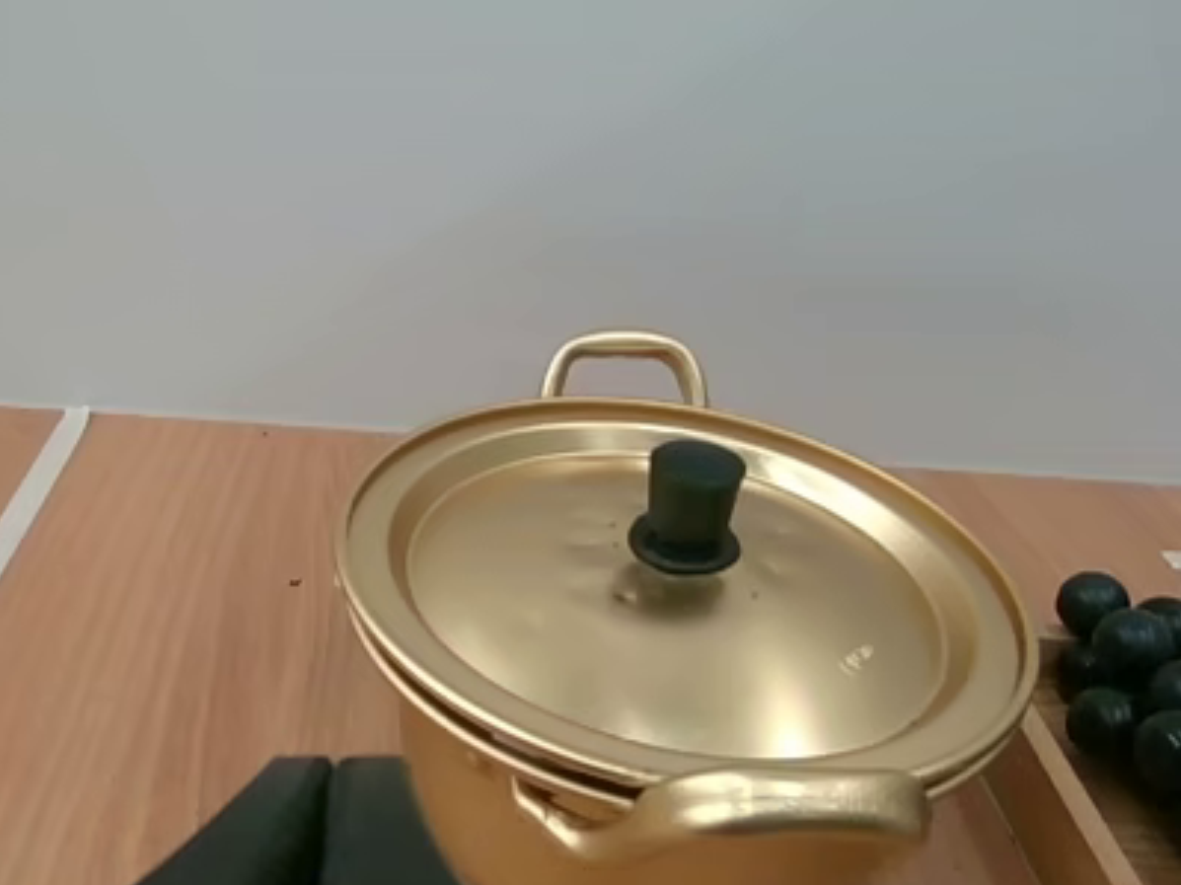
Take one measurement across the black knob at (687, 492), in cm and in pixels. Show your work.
Real size: about 3.3 cm
Endpoints: (681, 576), (691, 440)
Size in the image = sqrt((691 - 681)^2 + (576 - 440)^2) = 136 px
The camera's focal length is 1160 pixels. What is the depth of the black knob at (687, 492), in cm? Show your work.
Depth = focal length * real size / size in the image = 1160 * 3.3 / 136 = 28.1 cm
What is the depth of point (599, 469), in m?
0.331
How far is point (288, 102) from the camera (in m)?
0.424
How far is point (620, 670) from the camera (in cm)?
25.2
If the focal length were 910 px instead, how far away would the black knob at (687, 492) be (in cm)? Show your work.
Depth = focal length * real size / size in the image = 910 * 3.3 / 136 = 22.1 cm
